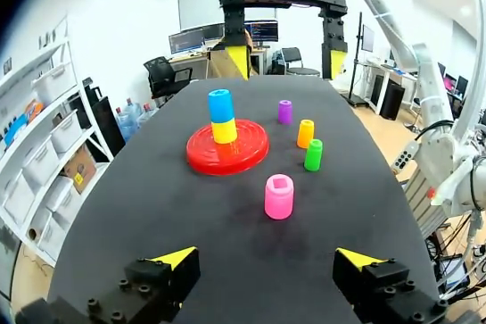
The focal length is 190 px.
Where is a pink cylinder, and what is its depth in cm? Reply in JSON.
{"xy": [279, 195], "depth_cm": 23.2}
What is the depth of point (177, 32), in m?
2.306
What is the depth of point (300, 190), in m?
0.300
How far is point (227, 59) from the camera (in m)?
1.756
